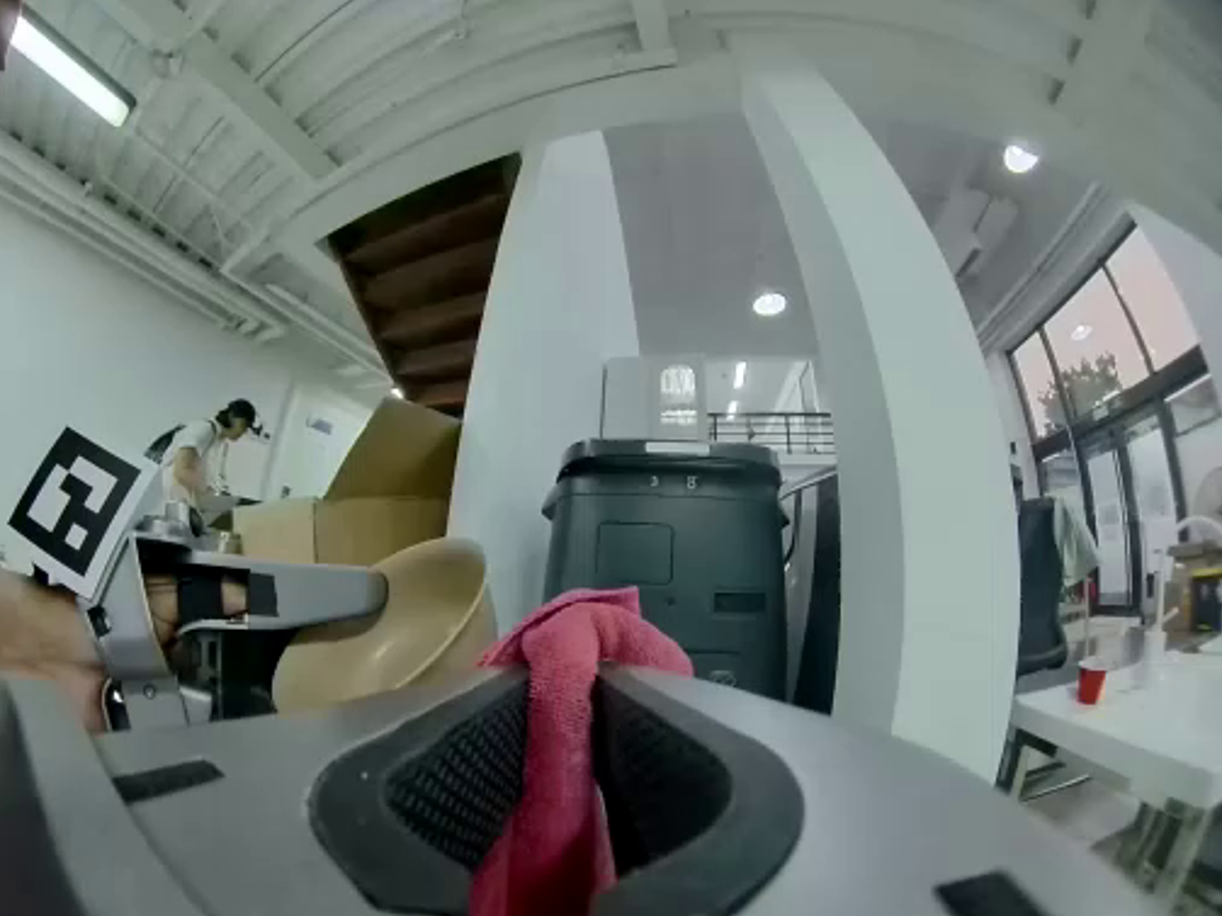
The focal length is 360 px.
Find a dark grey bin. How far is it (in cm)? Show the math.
Pixel: (688, 526)
Edges: (547, 569), (781, 569)
Size in pixels = 781 - 547 = 234 px
Real size ≈ 50.5 cm
Distance from the camera = focal length * real size / size in pixels = 360 * 50.5 / 234 = 77.7 cm
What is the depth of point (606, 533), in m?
0.750
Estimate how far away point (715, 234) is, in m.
2.973
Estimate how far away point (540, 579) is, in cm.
116.7
